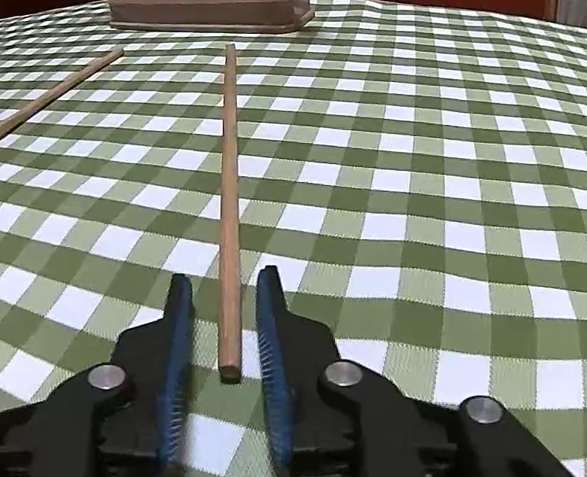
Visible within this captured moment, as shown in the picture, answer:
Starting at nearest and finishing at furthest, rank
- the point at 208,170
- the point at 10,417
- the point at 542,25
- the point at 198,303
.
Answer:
the point at 10,417
the point at 198,303
the point at 208,170
the point at 542,25

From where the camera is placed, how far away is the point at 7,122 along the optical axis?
0.741ft

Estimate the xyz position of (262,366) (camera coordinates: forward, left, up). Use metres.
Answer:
(0.115, 0.007, -0.033)

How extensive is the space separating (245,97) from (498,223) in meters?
0.15

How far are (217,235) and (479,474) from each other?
4.55 inches

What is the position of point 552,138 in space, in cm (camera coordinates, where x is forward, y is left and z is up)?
(19.6, -12.8, 4.3)

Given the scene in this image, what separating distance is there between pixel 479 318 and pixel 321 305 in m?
0.05

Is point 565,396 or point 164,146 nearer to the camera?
point 565,396

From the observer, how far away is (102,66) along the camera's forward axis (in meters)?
0.28

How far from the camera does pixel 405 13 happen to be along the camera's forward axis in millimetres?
347

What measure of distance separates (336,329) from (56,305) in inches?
3.38

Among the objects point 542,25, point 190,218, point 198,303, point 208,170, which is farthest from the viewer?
point 542,25

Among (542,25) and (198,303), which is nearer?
(198,303)

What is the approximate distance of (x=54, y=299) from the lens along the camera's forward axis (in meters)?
0.13

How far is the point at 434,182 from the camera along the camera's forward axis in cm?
17.5

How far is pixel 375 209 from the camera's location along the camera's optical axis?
16.4cm

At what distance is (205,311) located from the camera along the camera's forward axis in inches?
5.17

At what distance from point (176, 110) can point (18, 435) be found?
193 millimetres

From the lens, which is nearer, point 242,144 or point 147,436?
point 147,436

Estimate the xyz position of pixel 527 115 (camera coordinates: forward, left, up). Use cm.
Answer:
(21.3, -12.4, 5.9)

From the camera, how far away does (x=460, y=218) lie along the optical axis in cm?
15.8

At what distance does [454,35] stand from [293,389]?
1.007 feet

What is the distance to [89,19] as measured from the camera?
0.40 m
